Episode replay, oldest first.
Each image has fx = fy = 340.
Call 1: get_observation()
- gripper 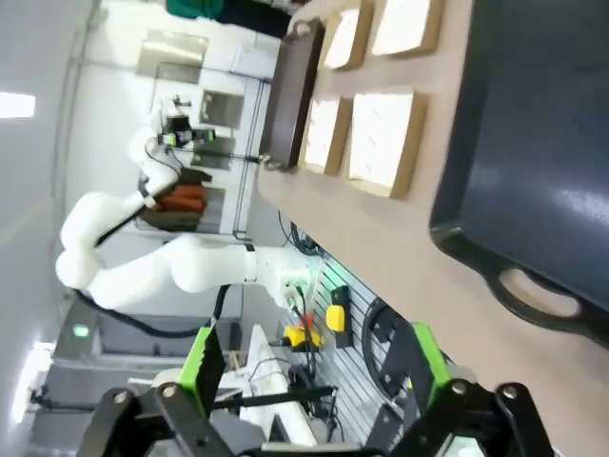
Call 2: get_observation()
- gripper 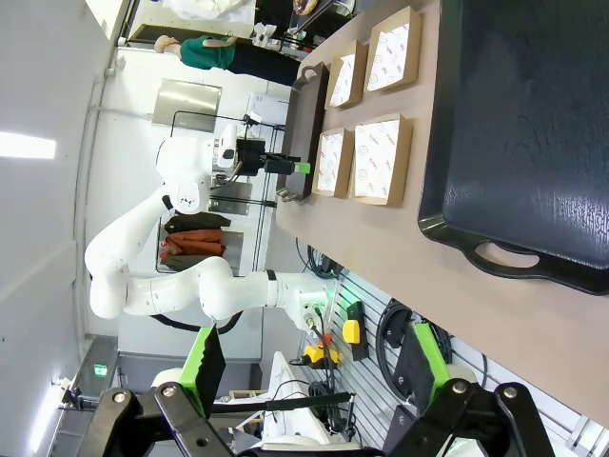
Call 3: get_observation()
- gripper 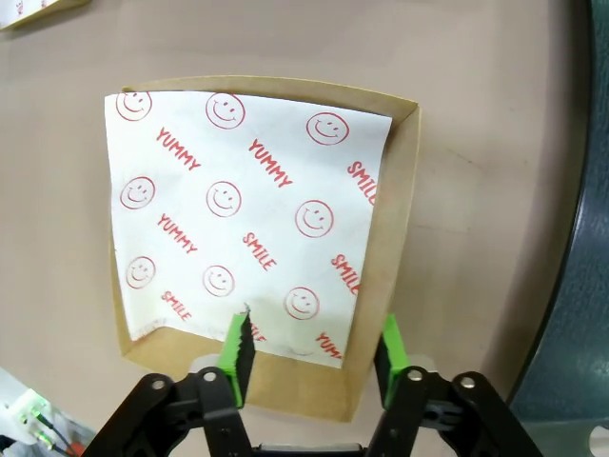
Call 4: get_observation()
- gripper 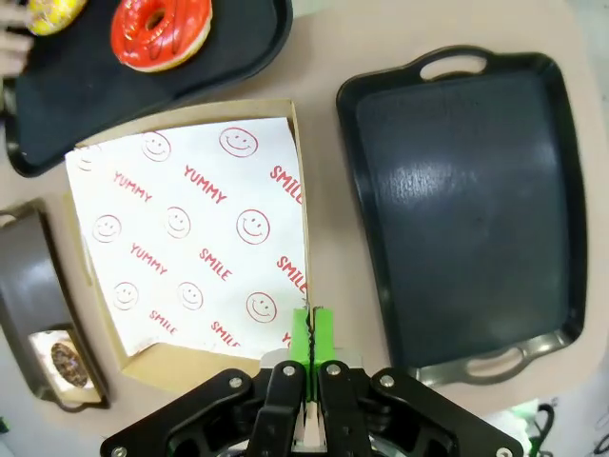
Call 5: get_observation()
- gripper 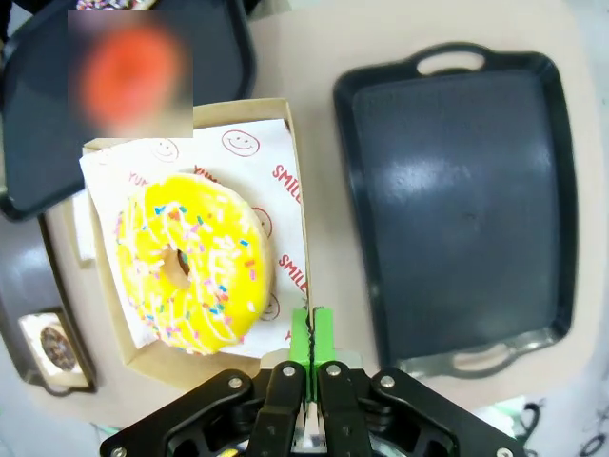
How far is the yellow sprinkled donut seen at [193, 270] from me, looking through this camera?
0.15m.
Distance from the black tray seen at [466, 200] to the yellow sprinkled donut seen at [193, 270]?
0.34m.
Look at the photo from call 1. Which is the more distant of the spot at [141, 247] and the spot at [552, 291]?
The spot at [141, 247].
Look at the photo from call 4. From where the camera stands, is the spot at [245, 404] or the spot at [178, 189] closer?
The spot at [245, 404].
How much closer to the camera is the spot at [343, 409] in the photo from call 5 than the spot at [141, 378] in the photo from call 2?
3.93m.
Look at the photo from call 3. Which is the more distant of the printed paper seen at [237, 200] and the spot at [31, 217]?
The spot at [31, 217].
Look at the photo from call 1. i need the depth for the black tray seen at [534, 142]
0.26m.
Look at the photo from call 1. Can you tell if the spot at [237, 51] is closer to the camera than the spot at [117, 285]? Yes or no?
No.
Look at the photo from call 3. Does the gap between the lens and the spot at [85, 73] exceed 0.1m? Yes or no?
Yes.
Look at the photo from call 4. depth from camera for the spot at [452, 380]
0.40m.
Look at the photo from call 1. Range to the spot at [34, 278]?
2.75m.
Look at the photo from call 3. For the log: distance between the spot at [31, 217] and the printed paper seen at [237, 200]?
0.18m.
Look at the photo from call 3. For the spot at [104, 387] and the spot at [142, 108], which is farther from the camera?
The spot at [104, 387].
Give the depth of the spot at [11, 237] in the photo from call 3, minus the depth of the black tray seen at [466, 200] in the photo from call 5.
-0.17m.
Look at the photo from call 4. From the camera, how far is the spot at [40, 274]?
0.48m.
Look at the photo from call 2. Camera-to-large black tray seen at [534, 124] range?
0.29m.
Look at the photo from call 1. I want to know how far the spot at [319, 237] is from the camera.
0.67m.
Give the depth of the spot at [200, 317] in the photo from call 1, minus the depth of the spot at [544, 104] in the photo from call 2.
4.38m.
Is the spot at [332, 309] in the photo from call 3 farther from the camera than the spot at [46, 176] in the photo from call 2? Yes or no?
No.
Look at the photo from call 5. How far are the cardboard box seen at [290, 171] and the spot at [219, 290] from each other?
0.06m.
